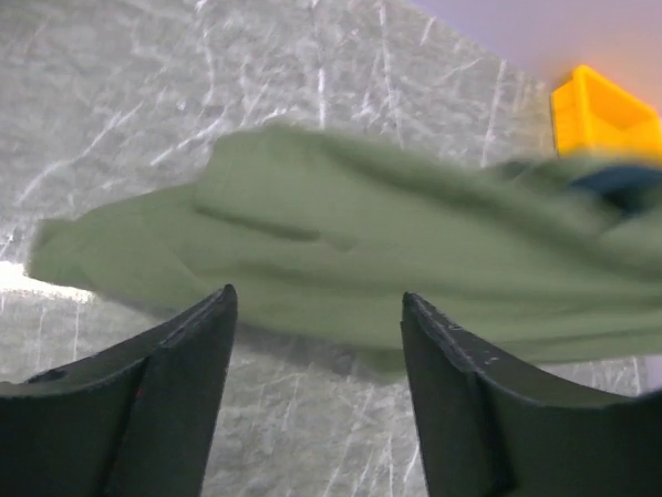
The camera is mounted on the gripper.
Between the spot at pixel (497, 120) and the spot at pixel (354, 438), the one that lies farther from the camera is the spot at pixel (497, 120).
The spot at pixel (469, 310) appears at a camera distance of 375 millimetres.
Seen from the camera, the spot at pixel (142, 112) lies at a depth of 382 millimetres.
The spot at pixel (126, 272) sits 343 millimetres from the camera.
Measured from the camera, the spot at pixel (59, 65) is 356 millimetres away.
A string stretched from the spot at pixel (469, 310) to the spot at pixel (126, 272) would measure 286 millimetres.
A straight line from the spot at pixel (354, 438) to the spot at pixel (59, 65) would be 422 millimetres long.
